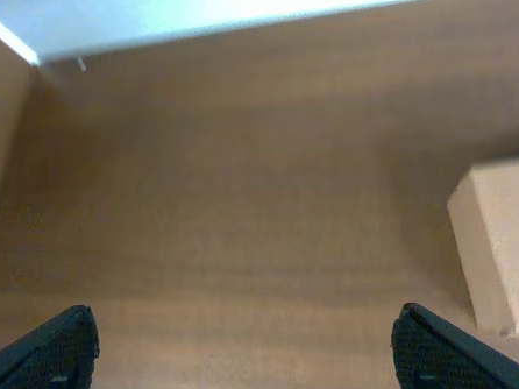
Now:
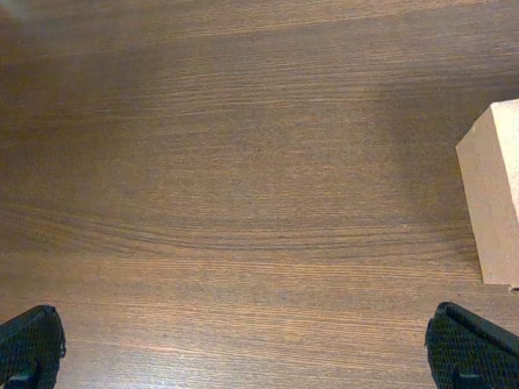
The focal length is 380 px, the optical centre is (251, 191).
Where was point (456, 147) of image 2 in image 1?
[447, 203]
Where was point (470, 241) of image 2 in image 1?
[464, 288]
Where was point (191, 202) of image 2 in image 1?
[209, 250]
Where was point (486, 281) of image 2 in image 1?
[480, 325]
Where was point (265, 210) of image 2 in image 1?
[277, 258]
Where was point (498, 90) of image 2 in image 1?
[482, 152]
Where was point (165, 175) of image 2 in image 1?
[186, 225]
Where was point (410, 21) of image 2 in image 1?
[402, 92]
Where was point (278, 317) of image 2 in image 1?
[290, 359]
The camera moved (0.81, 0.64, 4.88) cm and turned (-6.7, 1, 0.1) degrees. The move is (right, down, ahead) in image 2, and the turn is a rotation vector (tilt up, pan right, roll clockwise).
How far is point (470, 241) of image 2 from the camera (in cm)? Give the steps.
In image 1: (464, 288)
Lens distortion: small
With the camera's turn undone = (464, 288) rotated by (6.7, -1, -0.1) degrees = (451, 241)
Disparity in x = 451 - 470 = -19 px
Pixels from centre = 451 - 251 = 200 px
Depth = (focal length · move right - pixels from centre · move ahead) / disparity = (380 · 0.81 - 200 · 4.88) / (-19) = (307.8 - 976) / (-19) = -668.2 / (-19) = 35.2 cm
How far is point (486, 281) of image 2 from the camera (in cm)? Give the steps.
In image 1: (480, 325)
Lens distortion: small
With the camera's turn undone = (480, 325) rotated by (6.7, -1, -0.1) degrees = (464, 275)
Disparity in x = 464 - 486 = -22 px
Pixels from centre = 464 - 251 = 213 px
Depth = (focal length · move right - pixels from centre · move ahead) / disparity = (380 · 0.81 - 213 · 4.88) / (-22) = (307.8 - 1039.44) / (-22) = -731.64 / (-22) = 33.3 cm
